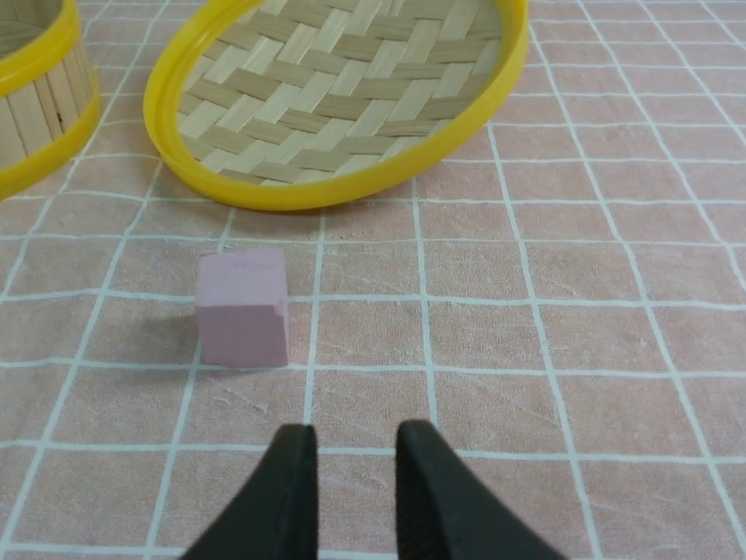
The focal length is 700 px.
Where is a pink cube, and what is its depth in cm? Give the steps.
Position in the image: (242, 307)
Edge pixels: (240, 251), (242, 368)
Size in pixels = √((242 − 240)² + (368 − 251)²) = 117 px
Actual size ≈ 4.8 cm
Distance = focal length × actual size / size in pixels = 700 × 4.8 / 117 = 28.7 cm
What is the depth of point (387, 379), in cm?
28.5
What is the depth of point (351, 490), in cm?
24.8
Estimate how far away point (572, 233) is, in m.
0.350
